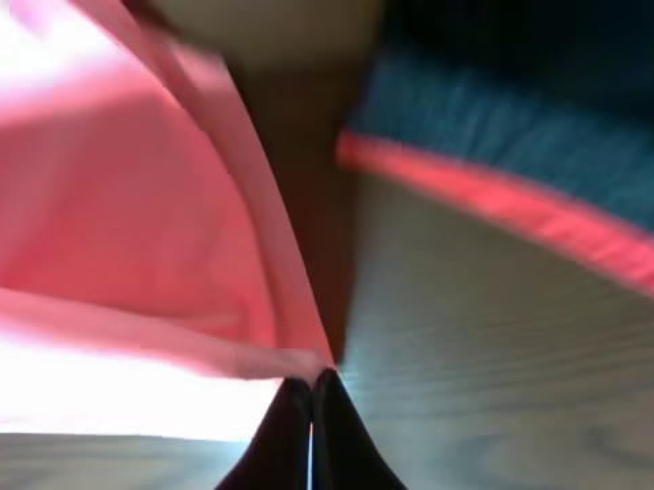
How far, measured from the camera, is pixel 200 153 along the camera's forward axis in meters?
0.195

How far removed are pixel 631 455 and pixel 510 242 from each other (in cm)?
15.0

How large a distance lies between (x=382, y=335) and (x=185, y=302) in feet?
0.333

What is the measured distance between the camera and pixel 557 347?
0.766 feet

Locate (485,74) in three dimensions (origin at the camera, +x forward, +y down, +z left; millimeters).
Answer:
(181, -70, -65)

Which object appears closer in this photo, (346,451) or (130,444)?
(346,451)

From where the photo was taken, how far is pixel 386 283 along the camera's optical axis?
0.736ft

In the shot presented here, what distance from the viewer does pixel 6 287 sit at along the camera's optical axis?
8.31 inches

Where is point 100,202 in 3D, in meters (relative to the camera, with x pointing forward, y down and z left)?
(0.202, -0.020, 0.106)

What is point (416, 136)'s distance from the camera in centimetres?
19.2

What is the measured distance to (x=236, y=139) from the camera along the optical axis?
0.643 ft

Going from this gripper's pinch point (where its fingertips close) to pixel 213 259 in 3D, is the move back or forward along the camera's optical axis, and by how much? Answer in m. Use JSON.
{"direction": "forward", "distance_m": 0.113}

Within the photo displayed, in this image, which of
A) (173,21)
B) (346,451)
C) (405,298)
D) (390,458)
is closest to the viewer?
(346,451)

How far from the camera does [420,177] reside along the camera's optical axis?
0.200 m

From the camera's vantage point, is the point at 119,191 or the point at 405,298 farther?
the point at 405,298

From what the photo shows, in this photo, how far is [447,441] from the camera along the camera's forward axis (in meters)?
0.253

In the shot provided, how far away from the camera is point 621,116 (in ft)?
0.614

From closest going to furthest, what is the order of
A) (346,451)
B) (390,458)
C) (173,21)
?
(346,451) → (173,21) → (390,458)

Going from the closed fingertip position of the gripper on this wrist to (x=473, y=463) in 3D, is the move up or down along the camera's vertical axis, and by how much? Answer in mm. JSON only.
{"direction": "down", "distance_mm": 92}

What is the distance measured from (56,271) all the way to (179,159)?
3.36 inches

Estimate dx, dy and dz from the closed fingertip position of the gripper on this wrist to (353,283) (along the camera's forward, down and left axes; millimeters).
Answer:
(130, -15, -17)

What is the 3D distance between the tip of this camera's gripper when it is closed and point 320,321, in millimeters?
137

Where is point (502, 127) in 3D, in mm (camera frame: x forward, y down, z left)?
(189, -50, -74)

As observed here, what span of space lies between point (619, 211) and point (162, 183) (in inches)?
8.11

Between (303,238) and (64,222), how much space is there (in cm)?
11.4

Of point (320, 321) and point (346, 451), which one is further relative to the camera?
point (320, 321)

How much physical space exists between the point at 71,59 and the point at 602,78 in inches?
8.63
